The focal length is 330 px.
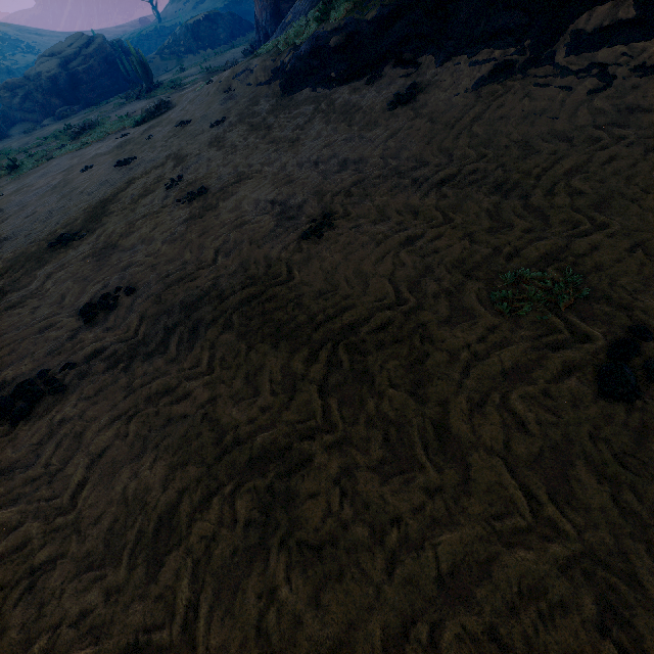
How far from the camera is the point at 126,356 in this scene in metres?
3.67

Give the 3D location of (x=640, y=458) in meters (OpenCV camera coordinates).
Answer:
(1.77, 0.74, 1.84)

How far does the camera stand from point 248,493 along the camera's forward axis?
2246mm

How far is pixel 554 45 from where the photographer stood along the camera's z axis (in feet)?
15.6

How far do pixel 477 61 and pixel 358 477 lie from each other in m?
7.01

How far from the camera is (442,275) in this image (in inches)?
127

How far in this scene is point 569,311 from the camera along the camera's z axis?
8.58 feet

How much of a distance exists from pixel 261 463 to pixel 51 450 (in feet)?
6.52

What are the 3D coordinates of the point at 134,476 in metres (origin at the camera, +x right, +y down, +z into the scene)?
(-1.49, 1.16, 2.53)

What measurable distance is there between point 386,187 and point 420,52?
185 inches

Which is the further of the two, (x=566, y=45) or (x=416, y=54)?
(x=416, y=54)

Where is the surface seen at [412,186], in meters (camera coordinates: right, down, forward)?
(1.20, -1.97, 4.59)

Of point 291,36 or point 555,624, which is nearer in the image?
point 555,624

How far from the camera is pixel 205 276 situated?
4.41 metres

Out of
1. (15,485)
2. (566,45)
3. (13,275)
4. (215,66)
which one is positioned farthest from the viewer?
(215,66)

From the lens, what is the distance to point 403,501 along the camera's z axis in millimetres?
1986

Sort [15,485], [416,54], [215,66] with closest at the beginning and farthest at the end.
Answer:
1. [15,485]
2. [416,54]
3. [215,66]

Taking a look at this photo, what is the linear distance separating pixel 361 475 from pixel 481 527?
73 centimetres

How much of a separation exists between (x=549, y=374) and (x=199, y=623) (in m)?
2.61

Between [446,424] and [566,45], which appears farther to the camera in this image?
[566,45]

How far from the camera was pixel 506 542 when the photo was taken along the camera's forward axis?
1749mm

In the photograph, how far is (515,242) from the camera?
3.28 m

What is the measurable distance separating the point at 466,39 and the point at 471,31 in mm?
142
